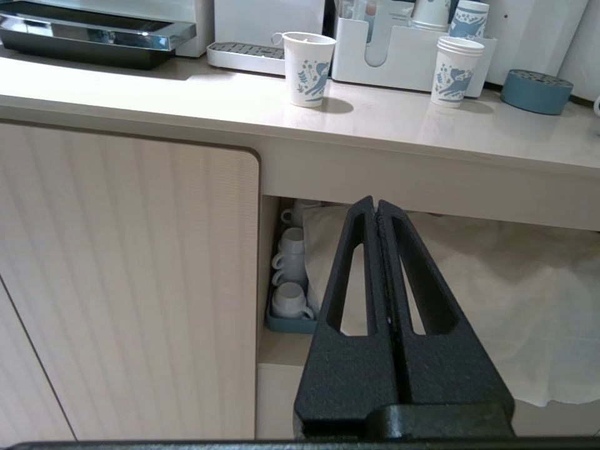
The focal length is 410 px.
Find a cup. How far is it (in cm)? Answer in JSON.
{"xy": [307, 45], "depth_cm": 54.0}
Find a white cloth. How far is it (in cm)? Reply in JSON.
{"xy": [532, 275], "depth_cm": 83.1}
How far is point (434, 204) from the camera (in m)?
0.596
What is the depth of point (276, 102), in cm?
59.5
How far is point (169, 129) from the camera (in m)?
0.517
